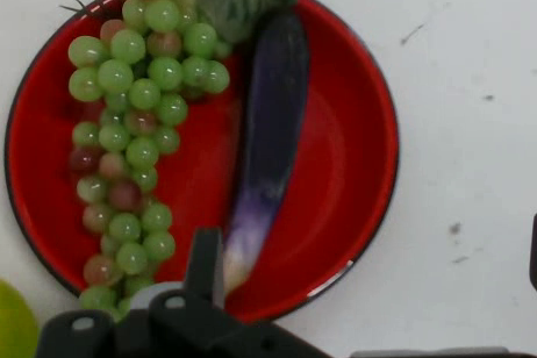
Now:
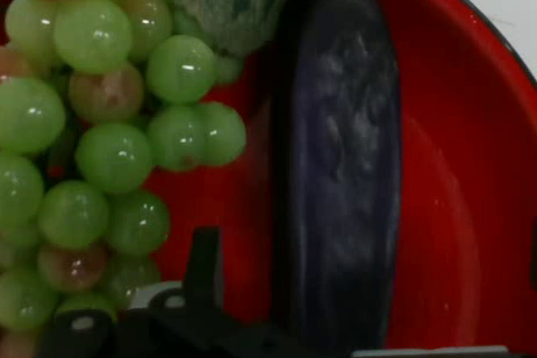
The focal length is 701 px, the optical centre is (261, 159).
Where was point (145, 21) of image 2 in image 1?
[185, 16]
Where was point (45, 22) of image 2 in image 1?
[141, 10]
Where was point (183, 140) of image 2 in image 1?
[197, 69]
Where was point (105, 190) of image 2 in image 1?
[159, 85]
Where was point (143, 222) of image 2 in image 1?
[174, 107]
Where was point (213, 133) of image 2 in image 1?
[212, 73]
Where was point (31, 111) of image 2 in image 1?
[132, 43]
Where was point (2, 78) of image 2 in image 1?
[119, 30]
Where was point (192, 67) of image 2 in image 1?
[205, 37]
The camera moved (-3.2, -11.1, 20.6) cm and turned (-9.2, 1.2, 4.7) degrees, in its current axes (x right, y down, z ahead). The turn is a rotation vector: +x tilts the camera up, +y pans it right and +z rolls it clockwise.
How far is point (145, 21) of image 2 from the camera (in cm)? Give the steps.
Same point in image 1: (185, 16)
Lens distortion: small
Corrected for the turn = (185, 16) rotated by (9.2, -1.2, -4.7) degrees = (149, -99)
Parallax in y = -99 − 21 = -120 px
Pixels from centre = -99 − 159 = -258 px
Depth = (focal length × move down − pixels from centre × move ahead) / parallax = (701 × (-11.1) − (-258) × 20.6) / (-120) = (-7781.1 − (-5314.8)) / (-120) = -2466.3 / (-120) = 20.6 cm
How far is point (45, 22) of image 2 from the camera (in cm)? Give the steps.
Same point in image 1: (141, 10)
Lens distortion: small
Corrected for the turn = (141, 10) rotated by (9.2, -1.2, -4.7) degrees = (102, -102)
Parallax in y = -102 − 22 = -124 px
Pixels from centre = -102 − 159 = -261 px
Depth = (focal length × move down − pixels from centre × move ahead) / parallax = (701 × (-11.1) − (-261) × 20.6) / (-124) = (-7781.1 − (-5376.6)) / (-124) = -2404.5 / (-124) = 19.4 cm
